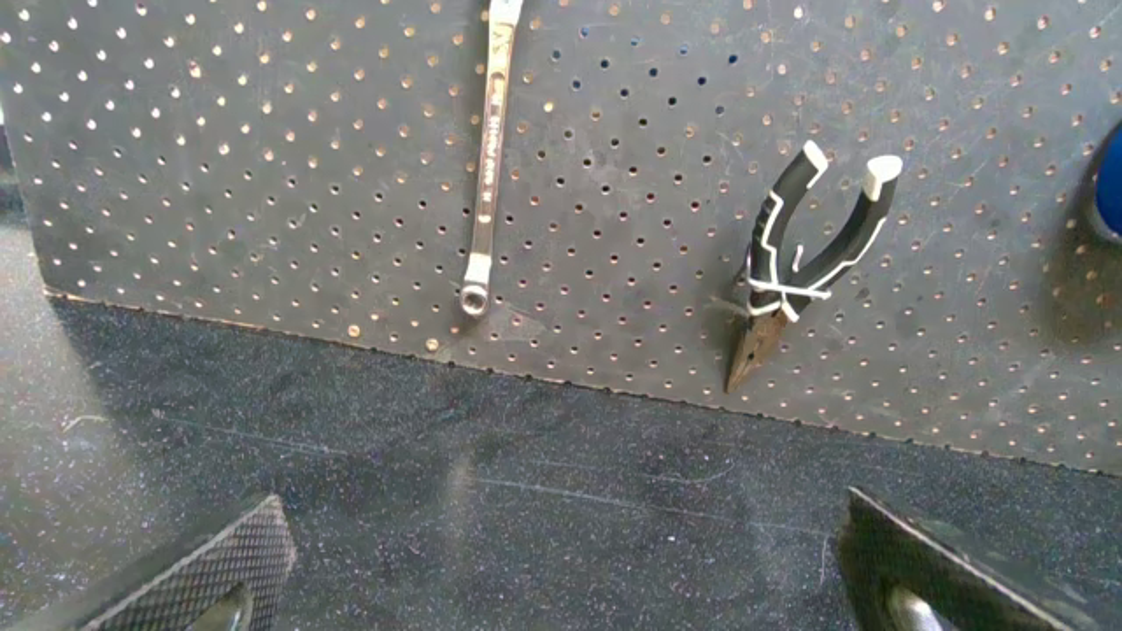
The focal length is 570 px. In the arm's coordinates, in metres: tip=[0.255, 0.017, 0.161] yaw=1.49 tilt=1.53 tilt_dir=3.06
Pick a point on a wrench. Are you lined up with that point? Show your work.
Wrench: at (493, 160)
Where the gripper would land if lowered straight down: below the image
Error right in the image ≈ -0.047 m
Error up in the image ≈ 0.244 m
Image right, in the arm's axes = (cos(yaw), sin(yaw)) = (cos(1.49), sin(1.49)) = (0.081, 0.997)
Image up, in the arm's axes = (-sin(yaw), cos(yaw)) = (-0.997, 0.081)
Move = error right · image right + error up · image up = -0.047 · (0.081, 0.997) + 0.244 · (-0.997, 0.081) = (-0.247, -0.027) m
New position = tip + move = (0.255, 0.017) + (-0.247, -0.027) = (0.008, -0.010) m
Distance to move = √((-0.247)² + (-0.027)²) = 0.248 m
Lined up (within 0.02 m)? 0.248 ≥ 0.02, so no
